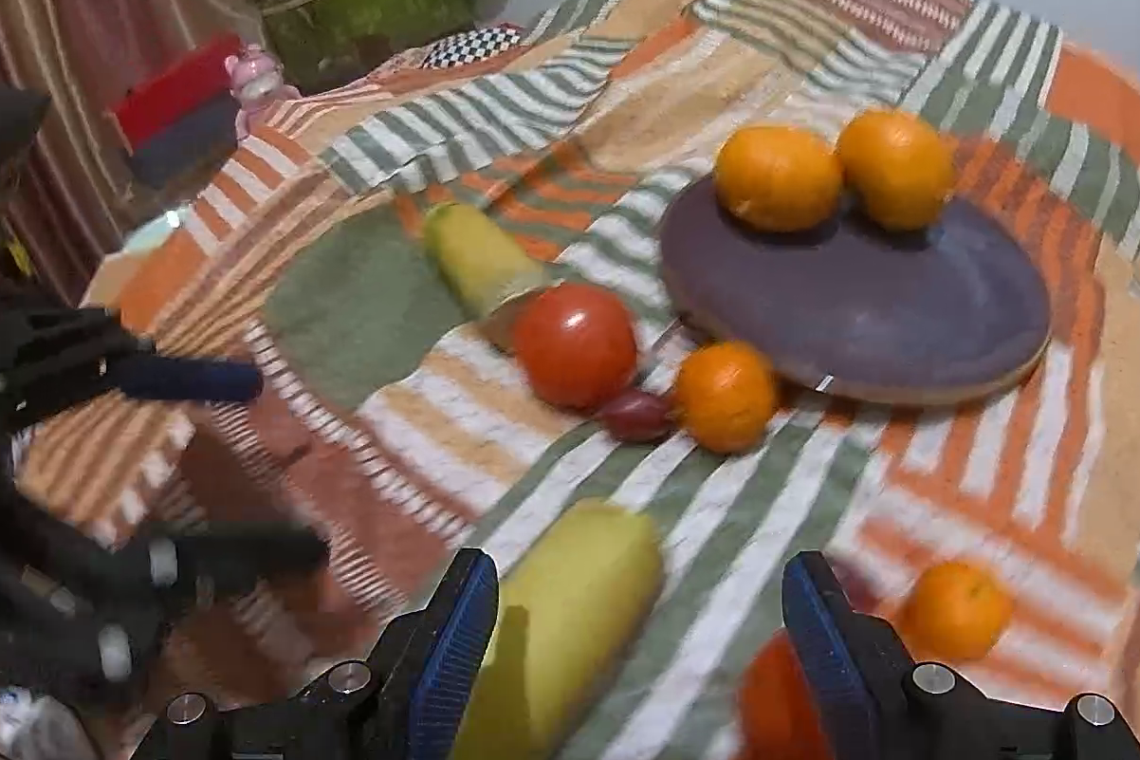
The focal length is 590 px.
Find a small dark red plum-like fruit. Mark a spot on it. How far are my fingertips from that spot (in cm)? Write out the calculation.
Where the fingertips would meet: pixel (639, 584), depth ≈ 12.9 cm
Small dark red plum-like fruit: pixel (637, 413), depth ≈ 20.8 cm
Ahead = object depth - fingertip depth = 20.8 - 12.9 = 7.9 cm
Right of the fingertips ≈ 0.0 cm
Down from the fingertips ≈ -4.0 cm
Total distance = sqrt(ahead^2 + right^2 + down^2) = sqrt(7.9^2 + 0.0^2 + (-4.0)^2) = 8.9 cm
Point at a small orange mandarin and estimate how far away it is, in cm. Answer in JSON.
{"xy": [957, 607], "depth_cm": 15.0}
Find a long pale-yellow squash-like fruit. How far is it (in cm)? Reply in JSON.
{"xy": [547, 645], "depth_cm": 13.4}
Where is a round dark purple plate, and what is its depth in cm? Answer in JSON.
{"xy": [859, 323], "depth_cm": 24.0}
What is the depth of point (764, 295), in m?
0.25
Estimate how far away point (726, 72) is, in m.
0.38
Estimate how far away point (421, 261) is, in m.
0.30
